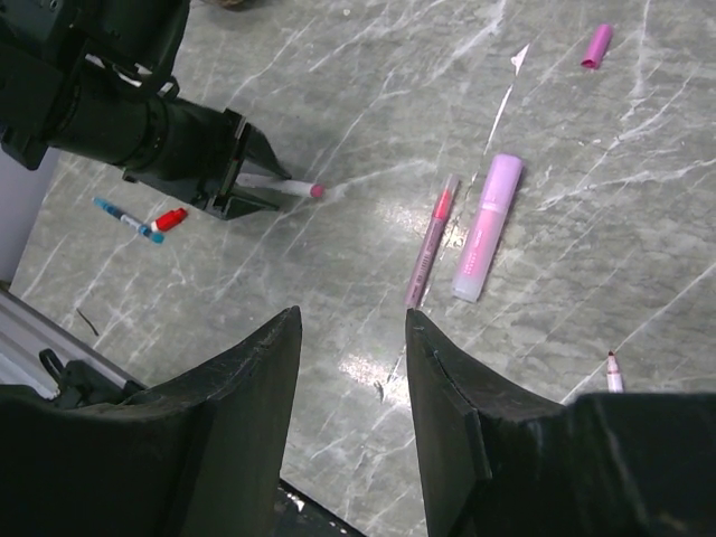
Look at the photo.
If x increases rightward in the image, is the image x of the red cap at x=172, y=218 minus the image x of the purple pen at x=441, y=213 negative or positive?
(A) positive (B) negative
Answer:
B
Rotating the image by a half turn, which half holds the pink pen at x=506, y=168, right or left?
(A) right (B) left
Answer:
B
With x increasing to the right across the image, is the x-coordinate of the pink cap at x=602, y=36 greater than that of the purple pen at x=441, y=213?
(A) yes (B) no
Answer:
A
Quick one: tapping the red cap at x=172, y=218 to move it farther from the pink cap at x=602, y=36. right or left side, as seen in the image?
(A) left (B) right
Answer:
B
